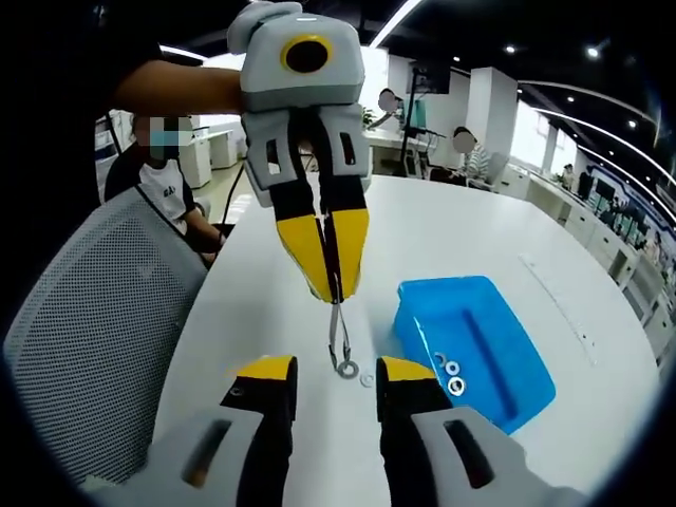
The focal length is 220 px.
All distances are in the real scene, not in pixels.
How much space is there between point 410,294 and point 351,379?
101 millimetres

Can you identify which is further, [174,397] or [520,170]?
[520,170]

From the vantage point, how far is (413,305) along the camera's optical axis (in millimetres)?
223

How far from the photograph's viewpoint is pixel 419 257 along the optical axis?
13.31 inches

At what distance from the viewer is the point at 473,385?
164 millimetres

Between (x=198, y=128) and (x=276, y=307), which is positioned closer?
(x=276, y=307)

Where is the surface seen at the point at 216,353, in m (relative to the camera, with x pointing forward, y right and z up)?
(0.182, -0.123, -0.095)

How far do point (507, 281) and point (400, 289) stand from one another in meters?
0.248

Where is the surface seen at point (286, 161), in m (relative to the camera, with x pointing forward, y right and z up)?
(0.117, -0.030, 0.055)

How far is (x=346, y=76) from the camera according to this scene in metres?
0.104

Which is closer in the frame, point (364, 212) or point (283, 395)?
point (283, 395)

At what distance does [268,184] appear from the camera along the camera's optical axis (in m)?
0.113

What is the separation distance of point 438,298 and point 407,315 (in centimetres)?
5.9

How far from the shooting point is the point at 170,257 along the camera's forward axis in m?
0.225

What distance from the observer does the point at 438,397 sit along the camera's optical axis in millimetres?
65

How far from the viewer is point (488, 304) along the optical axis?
0.695 ft

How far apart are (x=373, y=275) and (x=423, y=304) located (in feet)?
0.291

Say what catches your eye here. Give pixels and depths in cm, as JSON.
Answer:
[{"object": "small washer", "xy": [345, 368], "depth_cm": 18.7}, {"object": "loose washer", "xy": [367, 376], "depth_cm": 18.1}]
